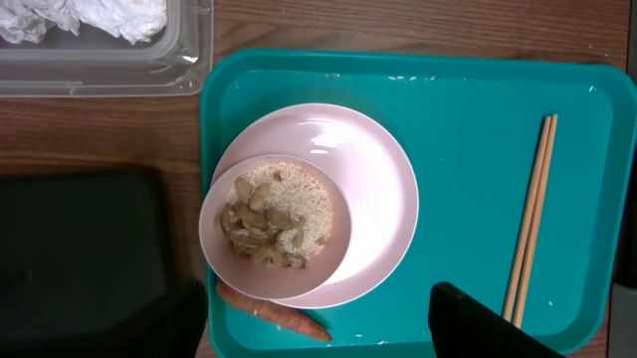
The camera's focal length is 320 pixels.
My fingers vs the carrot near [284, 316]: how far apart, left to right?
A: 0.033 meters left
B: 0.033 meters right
A
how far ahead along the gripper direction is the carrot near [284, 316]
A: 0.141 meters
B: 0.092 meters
A
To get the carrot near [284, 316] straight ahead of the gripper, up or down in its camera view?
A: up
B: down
B
